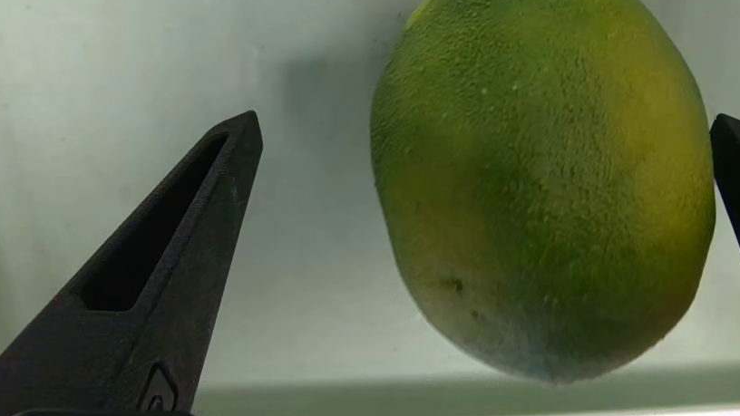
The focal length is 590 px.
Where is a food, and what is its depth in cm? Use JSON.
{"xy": [540, 160], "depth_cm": 8.6}
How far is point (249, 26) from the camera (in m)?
0.135
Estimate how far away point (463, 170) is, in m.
0.089
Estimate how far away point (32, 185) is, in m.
0.146
